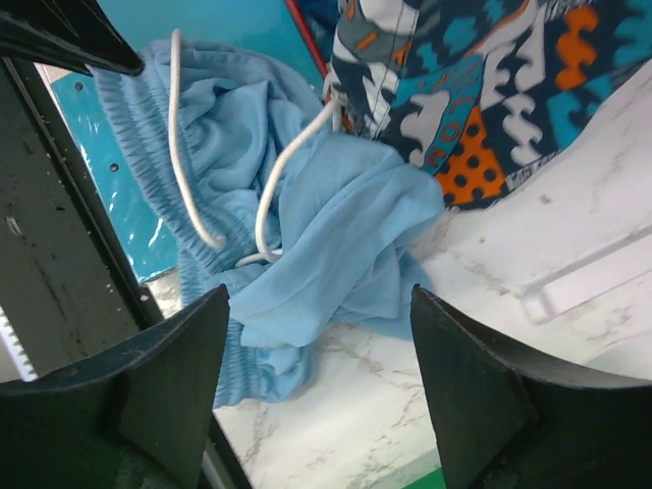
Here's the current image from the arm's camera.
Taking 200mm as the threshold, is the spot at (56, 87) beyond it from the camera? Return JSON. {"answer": true}
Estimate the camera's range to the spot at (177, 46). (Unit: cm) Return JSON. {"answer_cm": 26.1}
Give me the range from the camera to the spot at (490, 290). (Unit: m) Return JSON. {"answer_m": 0.382}
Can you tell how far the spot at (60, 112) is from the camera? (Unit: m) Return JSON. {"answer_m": 0.414}
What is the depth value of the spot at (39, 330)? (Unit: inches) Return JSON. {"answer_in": 15.6}
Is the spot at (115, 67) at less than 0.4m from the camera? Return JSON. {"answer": true}
